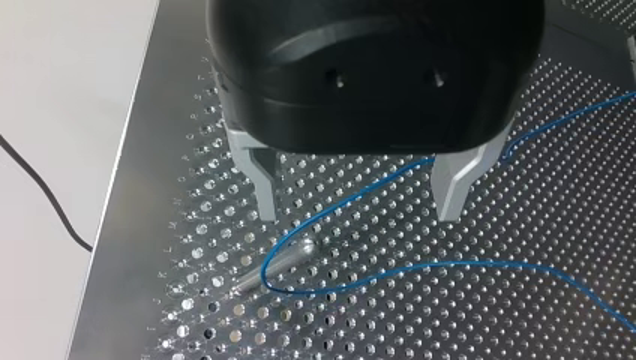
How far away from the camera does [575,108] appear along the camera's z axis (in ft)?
2.08

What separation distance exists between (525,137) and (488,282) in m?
0.19

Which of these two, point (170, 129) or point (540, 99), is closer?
point (170, 129)

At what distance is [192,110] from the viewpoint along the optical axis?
404 millimetres

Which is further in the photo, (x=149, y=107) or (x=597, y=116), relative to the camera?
(x=597, y=116)

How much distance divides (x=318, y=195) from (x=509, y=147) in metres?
0.27

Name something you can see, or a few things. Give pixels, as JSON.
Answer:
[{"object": "slim metal post", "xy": [279, 263]}, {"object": "thin blue cable", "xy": [420, 264]}]

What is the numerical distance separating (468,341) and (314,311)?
16.6cm

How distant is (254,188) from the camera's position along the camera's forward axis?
404 millimetres

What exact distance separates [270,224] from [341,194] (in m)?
0.08

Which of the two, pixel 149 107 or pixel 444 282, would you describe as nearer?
pixel 149 107

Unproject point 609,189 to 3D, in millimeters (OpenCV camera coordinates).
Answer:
(381, -6, 609)

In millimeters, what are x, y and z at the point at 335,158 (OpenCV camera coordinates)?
(12, -36, 450)

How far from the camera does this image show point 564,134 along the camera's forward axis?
605 millimetres

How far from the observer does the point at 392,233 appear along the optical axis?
17.67 inches

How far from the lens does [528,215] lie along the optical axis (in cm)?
53.3

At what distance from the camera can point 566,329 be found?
50.5 cm

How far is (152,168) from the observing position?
37.4 centimetres
